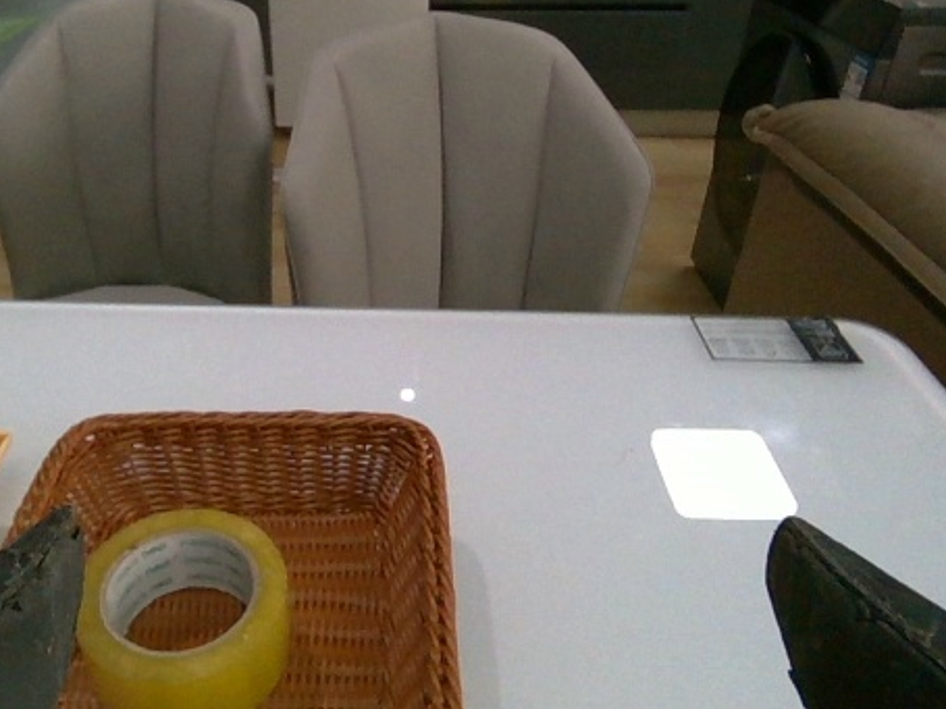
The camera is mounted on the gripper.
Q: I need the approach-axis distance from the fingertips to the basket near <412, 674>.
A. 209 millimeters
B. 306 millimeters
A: A
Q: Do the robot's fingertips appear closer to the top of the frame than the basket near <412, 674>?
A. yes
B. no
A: A
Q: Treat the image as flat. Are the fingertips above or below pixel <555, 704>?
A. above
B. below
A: A
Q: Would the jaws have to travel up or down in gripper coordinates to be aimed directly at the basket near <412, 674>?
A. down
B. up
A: A
